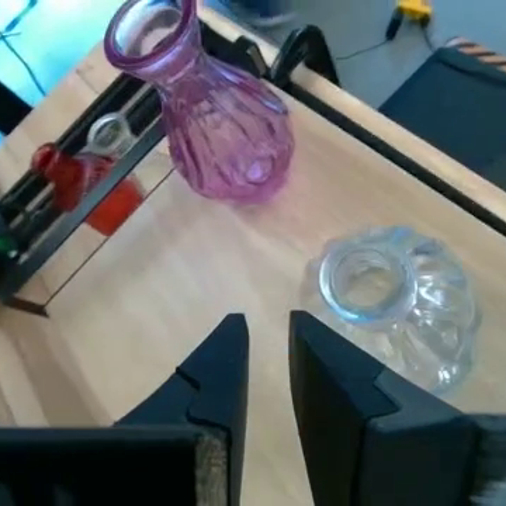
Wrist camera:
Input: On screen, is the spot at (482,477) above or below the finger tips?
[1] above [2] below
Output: [2] below
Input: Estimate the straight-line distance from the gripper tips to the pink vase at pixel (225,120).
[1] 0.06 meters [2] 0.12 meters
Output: [2] 0.12 meters
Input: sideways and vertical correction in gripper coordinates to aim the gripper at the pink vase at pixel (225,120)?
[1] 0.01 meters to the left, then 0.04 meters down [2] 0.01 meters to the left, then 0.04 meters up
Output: [2] 0.01 meters to the left, then 0.04 meters up
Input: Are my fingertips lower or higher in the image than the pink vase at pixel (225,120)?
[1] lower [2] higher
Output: [1] lower
